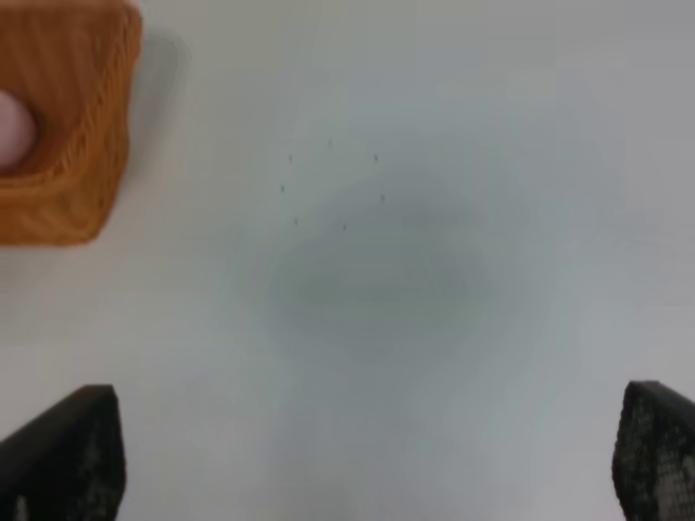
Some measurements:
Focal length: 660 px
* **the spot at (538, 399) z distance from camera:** 0.391 metres
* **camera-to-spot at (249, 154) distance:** 0.506 metres
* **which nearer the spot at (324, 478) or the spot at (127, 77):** the spot at (324, 478)
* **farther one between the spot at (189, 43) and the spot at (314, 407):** the spot at (189, 43)
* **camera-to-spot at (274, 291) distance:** 0.437 metres
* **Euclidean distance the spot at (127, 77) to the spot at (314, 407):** 0.254 metres
